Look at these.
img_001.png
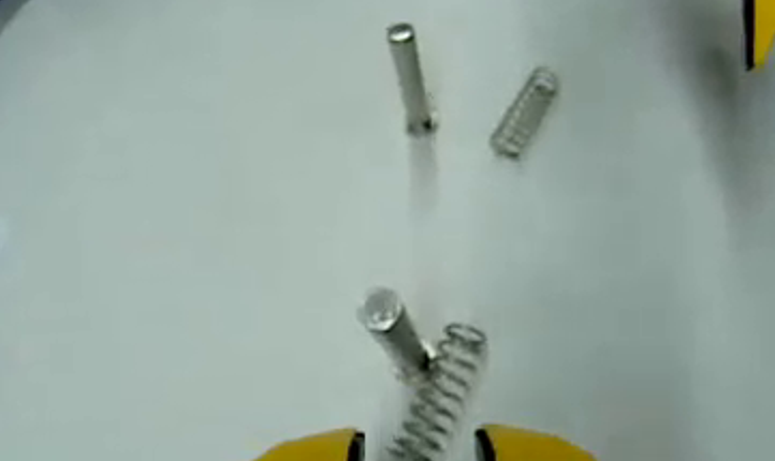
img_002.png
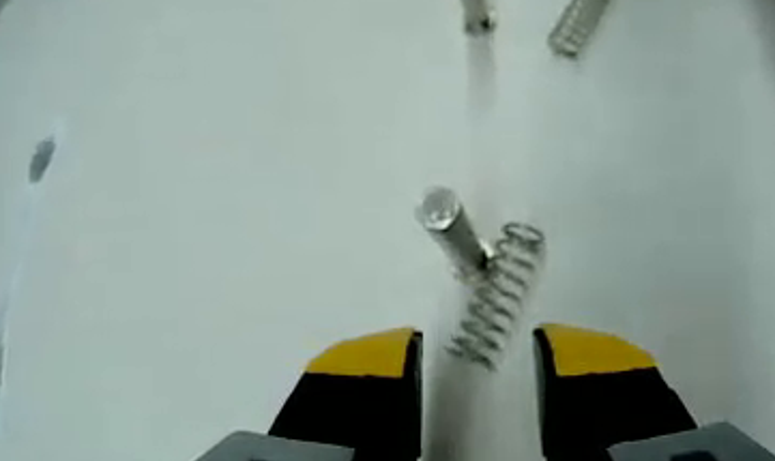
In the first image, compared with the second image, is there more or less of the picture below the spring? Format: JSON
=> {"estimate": "less"}
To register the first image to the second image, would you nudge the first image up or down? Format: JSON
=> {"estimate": "up"}
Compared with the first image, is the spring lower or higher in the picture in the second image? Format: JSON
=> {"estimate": "higher"}
